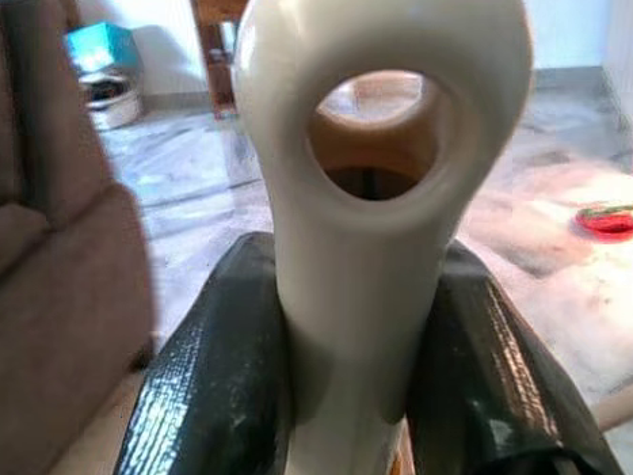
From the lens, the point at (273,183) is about 0.066 m away.
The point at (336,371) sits 0.075 m from the camera.
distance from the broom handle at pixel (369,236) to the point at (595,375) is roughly 1.118 m
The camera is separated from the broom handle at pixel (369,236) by 0.062 m.
